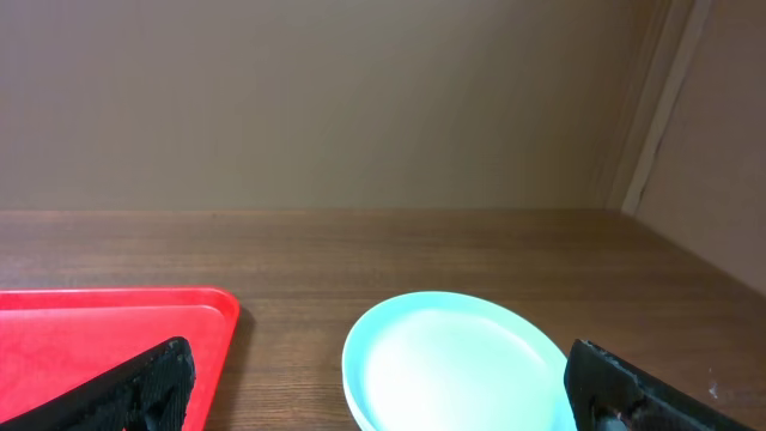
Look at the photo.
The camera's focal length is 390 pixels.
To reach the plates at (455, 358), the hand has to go right.
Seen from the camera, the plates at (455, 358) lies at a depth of three hundred thirty-six millimetres.
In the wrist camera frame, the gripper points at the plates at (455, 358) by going down.
